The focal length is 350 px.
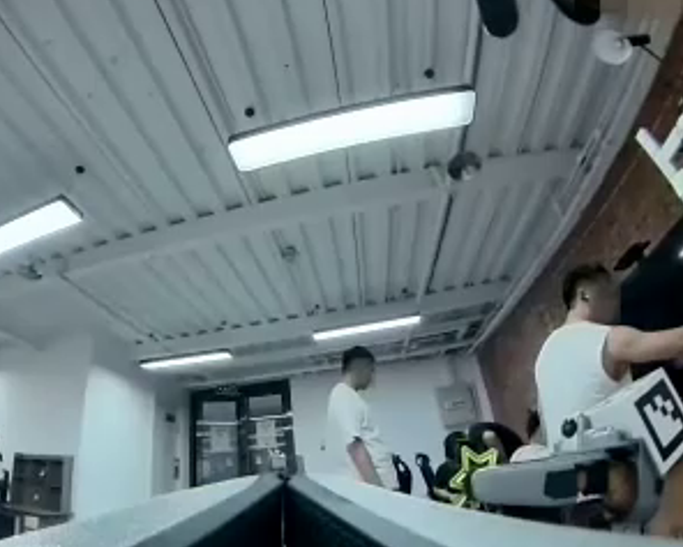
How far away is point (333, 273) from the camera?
3.826 metres

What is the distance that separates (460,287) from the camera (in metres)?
4.648

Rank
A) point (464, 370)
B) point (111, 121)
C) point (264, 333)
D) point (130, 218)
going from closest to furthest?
point (111, 121) < point (130, 218) < point (264, 333) < point (464, 370)

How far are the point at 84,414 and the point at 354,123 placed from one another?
4.211m

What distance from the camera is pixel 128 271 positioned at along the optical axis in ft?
10.138

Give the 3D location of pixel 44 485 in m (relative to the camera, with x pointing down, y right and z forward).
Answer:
(2.485, -3.435, 2.750)

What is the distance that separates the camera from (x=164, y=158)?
2.190 m

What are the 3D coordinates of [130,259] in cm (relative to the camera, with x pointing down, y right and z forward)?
(-14.9, -180.1, 266.0)

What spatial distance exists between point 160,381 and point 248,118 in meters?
4.303

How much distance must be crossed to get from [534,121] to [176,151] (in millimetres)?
2664

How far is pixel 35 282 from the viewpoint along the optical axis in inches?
104.54

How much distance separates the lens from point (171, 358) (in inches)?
157.78

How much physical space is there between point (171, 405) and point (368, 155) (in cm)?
453.8

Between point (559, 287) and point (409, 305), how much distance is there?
181.4 centimetres

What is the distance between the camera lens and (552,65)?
2.141 meters

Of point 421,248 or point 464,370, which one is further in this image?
point 464,370

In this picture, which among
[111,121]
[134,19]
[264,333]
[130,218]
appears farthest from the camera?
[264,333]

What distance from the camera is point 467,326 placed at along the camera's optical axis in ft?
17.019

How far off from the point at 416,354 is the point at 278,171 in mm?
3694

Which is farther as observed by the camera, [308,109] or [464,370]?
[464,370]

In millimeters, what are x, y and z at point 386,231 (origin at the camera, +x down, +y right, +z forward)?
(-400, 433, 3375)

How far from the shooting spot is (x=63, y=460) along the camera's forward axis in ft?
9.543

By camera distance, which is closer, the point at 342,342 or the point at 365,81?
the point at 365,81
